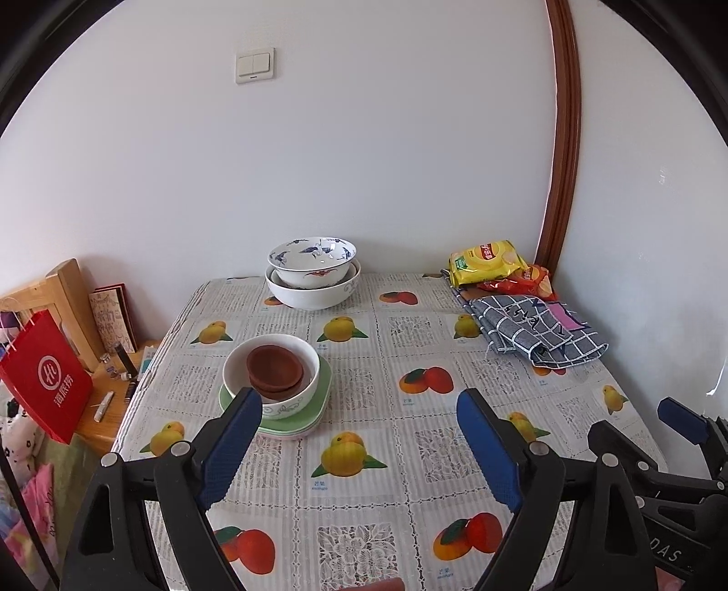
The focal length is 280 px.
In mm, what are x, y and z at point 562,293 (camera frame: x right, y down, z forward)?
(613, -70, 683)

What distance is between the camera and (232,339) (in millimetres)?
474

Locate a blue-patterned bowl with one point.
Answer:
[312,262]

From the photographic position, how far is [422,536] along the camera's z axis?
222 millimetres

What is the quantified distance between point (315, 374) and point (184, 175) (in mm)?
579

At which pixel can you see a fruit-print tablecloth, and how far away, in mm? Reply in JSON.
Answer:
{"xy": [410, 437], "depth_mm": 332}

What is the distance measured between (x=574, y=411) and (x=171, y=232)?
94.5 cm

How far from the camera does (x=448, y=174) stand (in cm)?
59.5

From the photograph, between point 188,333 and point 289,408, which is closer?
point 289,408

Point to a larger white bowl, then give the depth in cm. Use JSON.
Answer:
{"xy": [314, 293], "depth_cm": 49.3}

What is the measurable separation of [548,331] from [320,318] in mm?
458

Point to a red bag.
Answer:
[43, 378]

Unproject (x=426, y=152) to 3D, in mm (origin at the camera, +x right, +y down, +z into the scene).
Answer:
(157, -385, 561)

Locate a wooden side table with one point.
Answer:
(114, 409)

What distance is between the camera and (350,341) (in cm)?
48.5

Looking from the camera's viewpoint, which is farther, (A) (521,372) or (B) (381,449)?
(A) (521,372)

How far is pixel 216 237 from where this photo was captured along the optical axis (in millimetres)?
609

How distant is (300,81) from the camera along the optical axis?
440 mm

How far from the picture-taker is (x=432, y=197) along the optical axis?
0.624m

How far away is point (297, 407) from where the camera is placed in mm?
305

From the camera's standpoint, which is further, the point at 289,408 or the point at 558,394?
the point at 558,394

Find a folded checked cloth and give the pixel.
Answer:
(537,330)

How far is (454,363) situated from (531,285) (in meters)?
0.313
